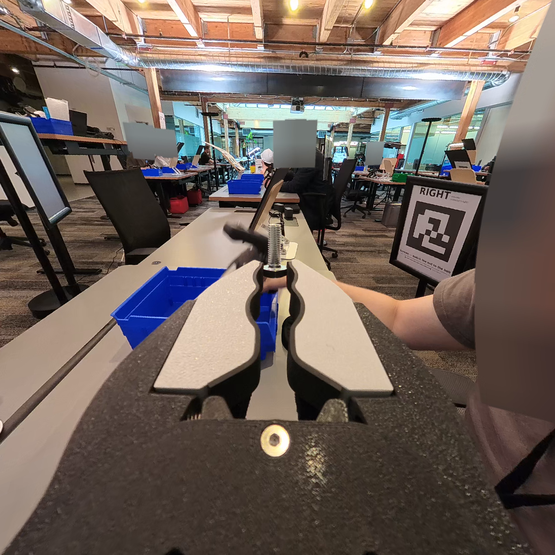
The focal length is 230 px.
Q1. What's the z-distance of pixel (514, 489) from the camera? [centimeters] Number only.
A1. 25.9

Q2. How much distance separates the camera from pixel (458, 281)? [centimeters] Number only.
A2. 36.0

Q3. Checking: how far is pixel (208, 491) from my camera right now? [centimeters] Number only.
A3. 4.2

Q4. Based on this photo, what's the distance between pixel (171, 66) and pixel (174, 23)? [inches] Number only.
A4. 25.5

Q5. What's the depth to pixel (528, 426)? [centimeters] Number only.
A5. 26.1

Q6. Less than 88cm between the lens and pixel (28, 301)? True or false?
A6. false

